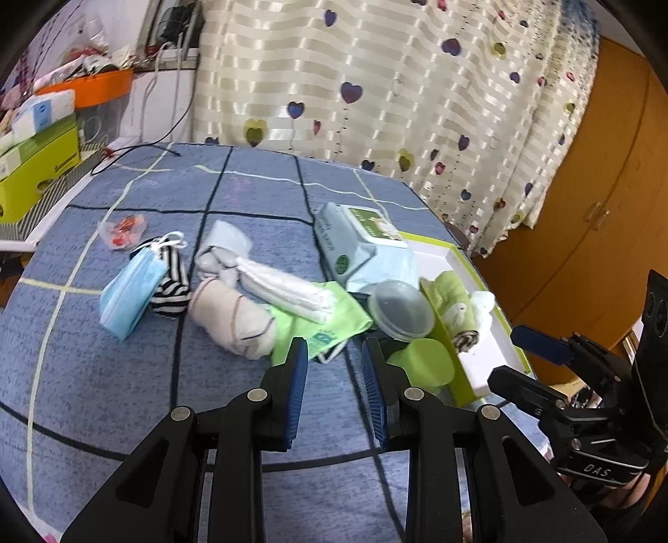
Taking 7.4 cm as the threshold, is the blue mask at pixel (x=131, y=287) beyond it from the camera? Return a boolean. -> True
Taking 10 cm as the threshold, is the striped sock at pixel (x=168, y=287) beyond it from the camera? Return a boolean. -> True
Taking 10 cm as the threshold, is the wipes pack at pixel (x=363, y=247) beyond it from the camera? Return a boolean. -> True
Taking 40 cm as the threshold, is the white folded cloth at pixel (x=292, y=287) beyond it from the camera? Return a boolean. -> False
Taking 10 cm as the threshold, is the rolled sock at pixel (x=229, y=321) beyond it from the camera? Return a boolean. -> True
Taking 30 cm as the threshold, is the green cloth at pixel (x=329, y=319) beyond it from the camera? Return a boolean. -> False
